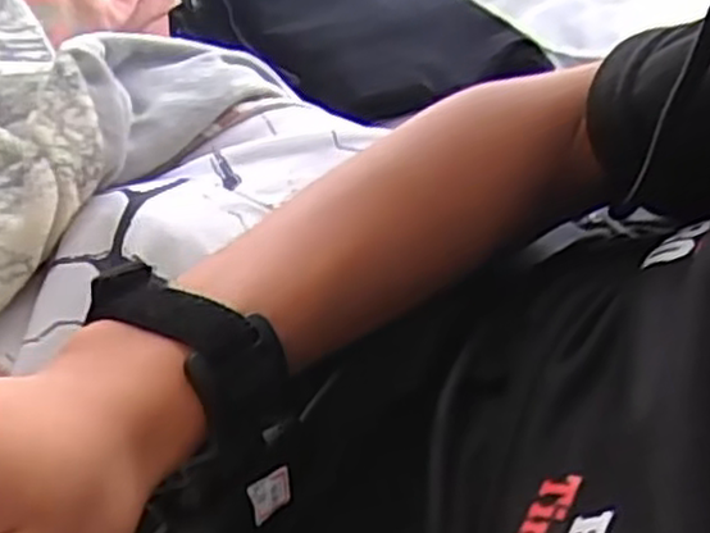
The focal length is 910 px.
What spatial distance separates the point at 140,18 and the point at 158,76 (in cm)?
40.4

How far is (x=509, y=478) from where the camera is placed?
29.6 centimetres

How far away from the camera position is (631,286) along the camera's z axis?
0.324 m

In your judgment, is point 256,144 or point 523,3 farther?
point 523,3

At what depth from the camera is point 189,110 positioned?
1.687 ft

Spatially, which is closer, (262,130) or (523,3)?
(262,130)

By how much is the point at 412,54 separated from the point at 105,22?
29.4 centimetres

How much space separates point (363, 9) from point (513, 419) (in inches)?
22.60

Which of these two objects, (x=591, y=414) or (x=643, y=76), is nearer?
(x=591, y=414)

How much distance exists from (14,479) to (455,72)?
65.7cm

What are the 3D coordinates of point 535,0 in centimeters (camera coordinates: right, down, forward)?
(18.6, -27.7, 97.7)

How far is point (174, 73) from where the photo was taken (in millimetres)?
554

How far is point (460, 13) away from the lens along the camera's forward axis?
85.4 centimetres

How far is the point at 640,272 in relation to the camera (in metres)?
0.329

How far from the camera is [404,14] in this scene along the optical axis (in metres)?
0.828

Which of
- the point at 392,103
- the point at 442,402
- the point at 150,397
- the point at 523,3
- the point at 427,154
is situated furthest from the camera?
the point at 523,3

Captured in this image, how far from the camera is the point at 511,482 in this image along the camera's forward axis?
0.294 meters

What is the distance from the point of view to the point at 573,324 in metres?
0.328

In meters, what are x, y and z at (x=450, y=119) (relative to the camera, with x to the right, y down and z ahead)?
(0.038, -0.059, 0.372)

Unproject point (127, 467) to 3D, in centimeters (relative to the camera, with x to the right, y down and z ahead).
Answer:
(-5.9, 5.2, 23.2)

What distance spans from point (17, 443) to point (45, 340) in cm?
21.9

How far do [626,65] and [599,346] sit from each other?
0.384 ft

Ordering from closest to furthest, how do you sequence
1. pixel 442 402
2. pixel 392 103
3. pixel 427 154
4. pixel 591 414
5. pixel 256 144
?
pixel 591 414
pixel 442 402
pixel 427 154
pixel 256 144
pixel 392 103
